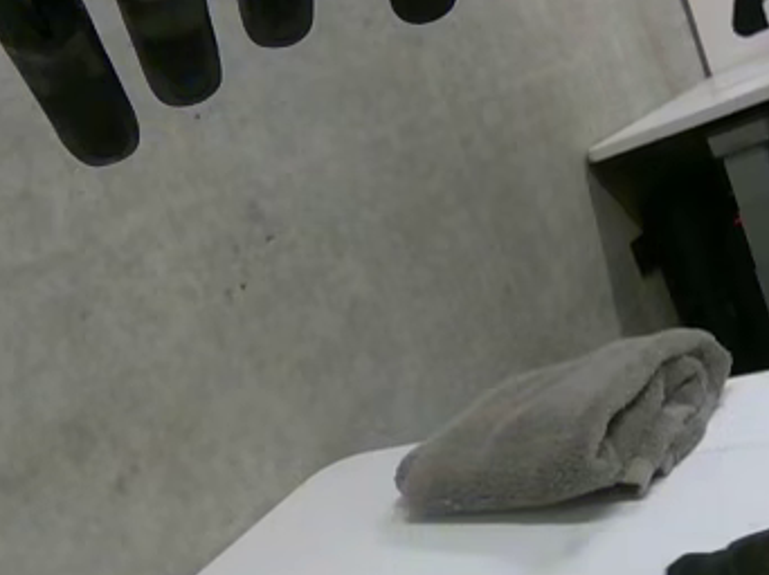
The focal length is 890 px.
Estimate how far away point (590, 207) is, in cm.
168.4
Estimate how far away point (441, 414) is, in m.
1.154
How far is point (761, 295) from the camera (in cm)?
186.8
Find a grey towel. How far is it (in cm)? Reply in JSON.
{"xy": [570, 423], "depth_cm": 56.9}
